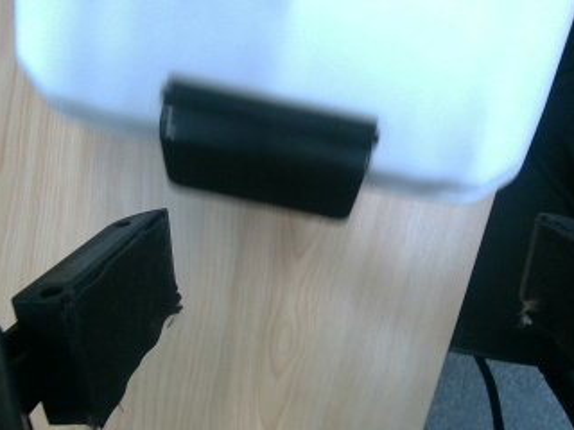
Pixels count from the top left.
Prompt: Is the black latch more than 80 mm in width? Return a boolean.
Response: false

Prompt: Next: overall length of the black latch. Answer in a sentence.
Response: Along its longest axis, the black latch measures 68 mm.

Prompt: Give me the range from the camera to the black latch. Answer in a sentence.
Response: The estimated depth of the black latch from the camera is 126 mm.

